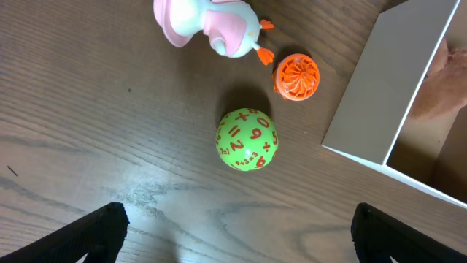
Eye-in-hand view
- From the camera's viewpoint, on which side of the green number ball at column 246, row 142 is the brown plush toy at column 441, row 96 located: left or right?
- right
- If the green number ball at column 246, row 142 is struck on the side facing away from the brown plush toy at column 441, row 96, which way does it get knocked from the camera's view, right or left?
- right
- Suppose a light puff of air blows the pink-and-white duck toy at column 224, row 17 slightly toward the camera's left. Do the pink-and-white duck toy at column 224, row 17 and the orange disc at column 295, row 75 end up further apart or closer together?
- further apart
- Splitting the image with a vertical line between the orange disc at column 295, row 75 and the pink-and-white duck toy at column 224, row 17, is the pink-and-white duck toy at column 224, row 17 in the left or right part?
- left
